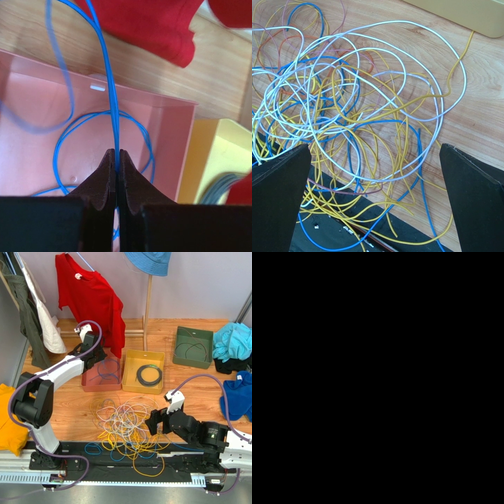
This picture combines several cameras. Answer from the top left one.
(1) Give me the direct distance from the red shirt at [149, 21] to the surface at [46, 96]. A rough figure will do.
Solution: Around 13 cm.
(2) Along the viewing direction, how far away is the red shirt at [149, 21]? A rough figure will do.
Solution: Around 24 cm.
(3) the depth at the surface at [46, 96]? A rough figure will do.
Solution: Around 23 cm.
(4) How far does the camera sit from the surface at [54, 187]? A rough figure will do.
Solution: Around 23 cm.
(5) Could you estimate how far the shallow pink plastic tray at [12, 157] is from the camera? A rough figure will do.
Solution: Around 22 cm.
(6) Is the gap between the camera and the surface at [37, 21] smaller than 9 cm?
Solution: Nope.
